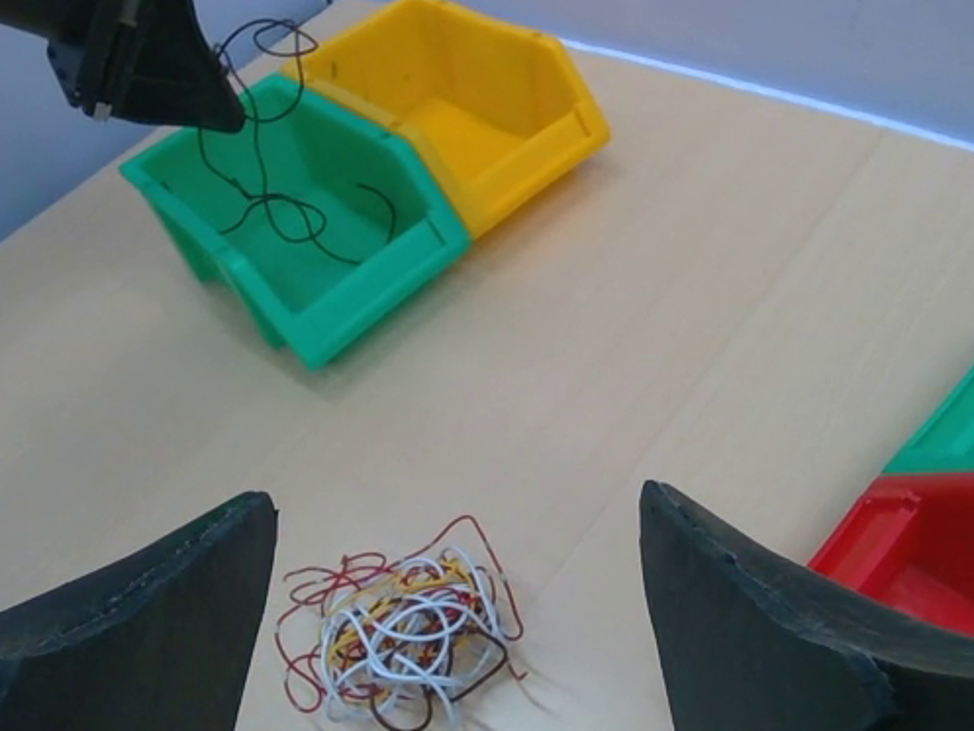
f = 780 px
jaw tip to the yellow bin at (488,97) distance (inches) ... 17.6
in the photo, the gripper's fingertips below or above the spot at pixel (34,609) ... above
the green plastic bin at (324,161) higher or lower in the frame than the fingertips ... higher
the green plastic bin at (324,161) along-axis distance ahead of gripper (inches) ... 14.4
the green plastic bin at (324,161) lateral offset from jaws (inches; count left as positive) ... +3.8
